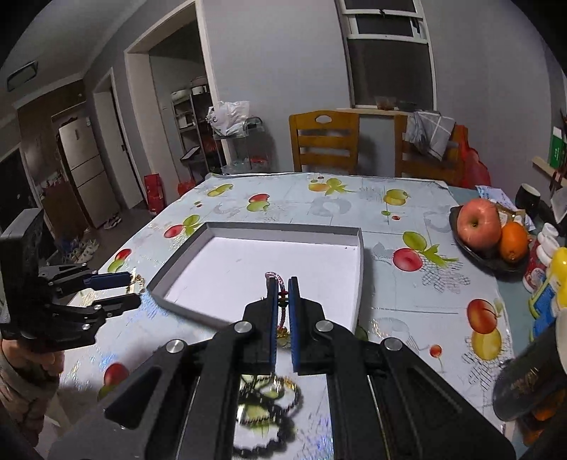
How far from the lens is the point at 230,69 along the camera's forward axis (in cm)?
115.3

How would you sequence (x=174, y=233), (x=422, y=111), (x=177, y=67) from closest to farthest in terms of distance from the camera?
(x=174, y=233)
(x=422, y=111)
(x=177, y=67)

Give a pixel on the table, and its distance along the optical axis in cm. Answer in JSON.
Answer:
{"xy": [408, 290], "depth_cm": 25.5}

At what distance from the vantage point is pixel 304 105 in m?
1.162

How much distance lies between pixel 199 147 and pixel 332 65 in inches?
78.53

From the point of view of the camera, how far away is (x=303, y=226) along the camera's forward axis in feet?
1.164

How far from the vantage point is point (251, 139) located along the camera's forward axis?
1439 mm

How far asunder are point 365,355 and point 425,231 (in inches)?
14.72

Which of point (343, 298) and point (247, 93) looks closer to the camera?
point (343, 298)

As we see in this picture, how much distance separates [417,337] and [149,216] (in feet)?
9.468

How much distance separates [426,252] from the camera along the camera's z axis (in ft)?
0.998

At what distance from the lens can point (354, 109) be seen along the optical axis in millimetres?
1061

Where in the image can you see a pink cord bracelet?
[282, 305]

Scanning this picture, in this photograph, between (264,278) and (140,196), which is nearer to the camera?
(264,278)

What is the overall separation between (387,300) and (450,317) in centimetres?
9.6

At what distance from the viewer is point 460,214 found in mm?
275

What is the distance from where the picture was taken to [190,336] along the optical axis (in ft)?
0.809

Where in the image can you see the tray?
(358,269)

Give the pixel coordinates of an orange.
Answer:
(514,242)

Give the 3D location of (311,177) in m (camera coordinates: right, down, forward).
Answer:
(0.087, -0.158, 0.614)

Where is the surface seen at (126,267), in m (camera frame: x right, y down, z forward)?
(-0.343, 0.078, 0.391)
